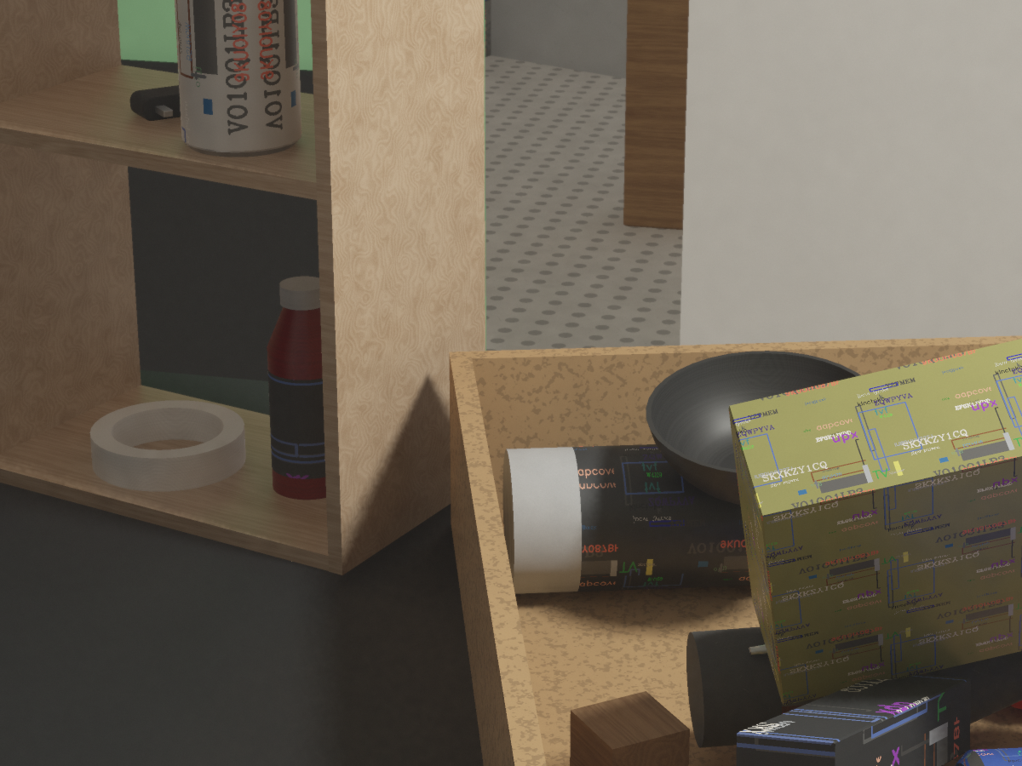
What's the distance to the spot at pixel (897, 220) from the camera position, in feet? 8.3 feet or so.
Tell me the distance from the camera to the spot at pixel (301, 190). Measure in feet. Roughly 4.5 feet.
Say how far the bottle located at (297, 392) is from the spot at pixel (391, 154). Measure in feet. My estimate is 0.6 feet.
